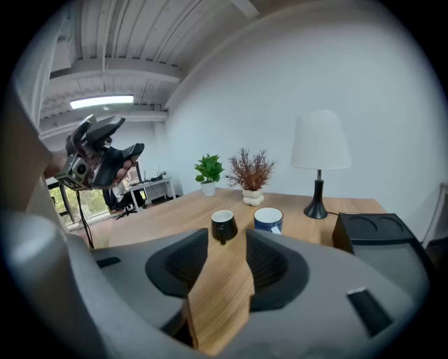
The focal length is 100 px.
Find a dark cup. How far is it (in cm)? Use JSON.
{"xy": [222, 226], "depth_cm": 28.0}
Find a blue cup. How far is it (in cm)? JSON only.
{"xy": [267, 219], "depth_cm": 27.1}
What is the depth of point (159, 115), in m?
2.513
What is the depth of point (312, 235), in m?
0.240
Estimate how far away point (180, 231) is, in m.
0.368
